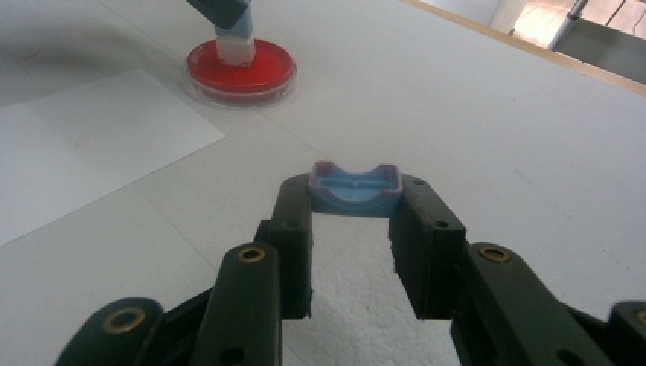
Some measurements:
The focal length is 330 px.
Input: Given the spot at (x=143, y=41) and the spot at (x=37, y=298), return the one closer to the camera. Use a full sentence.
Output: Between the spot at (x=143, y=41) and the spot at (x=37, y=298), the one more in the foreground is the spot at (x=37, y=298).
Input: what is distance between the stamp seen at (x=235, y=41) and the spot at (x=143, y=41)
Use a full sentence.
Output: distance from the stamp seen at (x=235, y=41) to the spot at (x=143, y=41) is roughly 10.4cm
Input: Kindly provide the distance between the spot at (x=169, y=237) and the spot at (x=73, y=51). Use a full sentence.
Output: The real-world distance between the spot at (x=169, y=237) and the spot at (x=73, y=51) is approximately 19.8cm.
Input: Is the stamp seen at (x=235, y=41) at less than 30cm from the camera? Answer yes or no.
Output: yes
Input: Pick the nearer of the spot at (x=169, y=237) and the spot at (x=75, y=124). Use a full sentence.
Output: Looking at the spot at (x=169, y=237) and the spot at (x=75, y=124), what sits nearer the lens is the spot at (x=169, y=237).
